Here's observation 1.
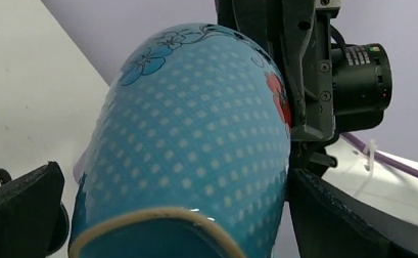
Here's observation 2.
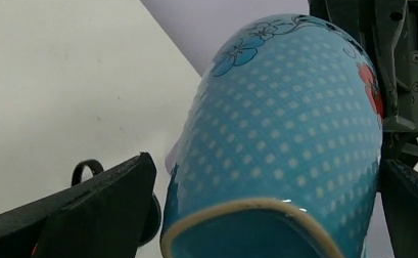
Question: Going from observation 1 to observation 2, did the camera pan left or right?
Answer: left

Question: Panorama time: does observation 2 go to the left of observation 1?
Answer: yes

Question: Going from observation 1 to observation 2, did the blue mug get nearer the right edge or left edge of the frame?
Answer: right edge

